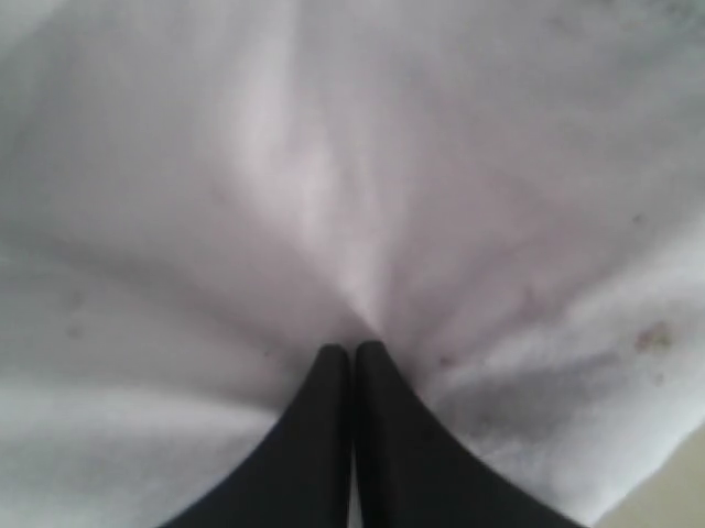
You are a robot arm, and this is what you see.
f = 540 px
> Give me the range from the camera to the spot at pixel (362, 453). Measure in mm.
About 92 millimeters.
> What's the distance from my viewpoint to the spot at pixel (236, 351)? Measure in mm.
About 117 millimeters.
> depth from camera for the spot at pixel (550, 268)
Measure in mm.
About 114 millimeters.
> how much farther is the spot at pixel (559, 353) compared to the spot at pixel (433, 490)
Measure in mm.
About 48 millimeters.
